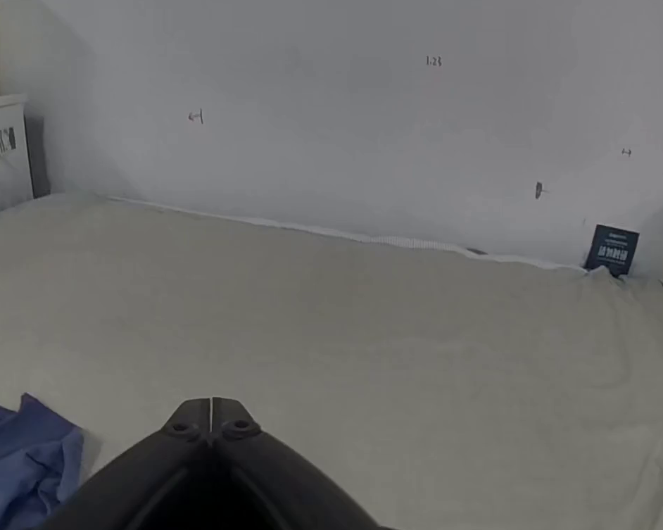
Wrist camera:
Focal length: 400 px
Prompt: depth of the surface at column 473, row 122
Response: Depth: 0.989 m.

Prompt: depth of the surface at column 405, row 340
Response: Depth: 0.641 m.

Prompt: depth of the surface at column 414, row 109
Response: Depth: 0.992 m.

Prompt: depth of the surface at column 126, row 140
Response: Depth: 1.107 m.

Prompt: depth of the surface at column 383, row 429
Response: Depth: 0.470 m.

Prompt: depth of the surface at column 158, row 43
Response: Depth: 0.970 m.

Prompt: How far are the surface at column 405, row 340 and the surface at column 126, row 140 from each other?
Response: Around 1.031 m.

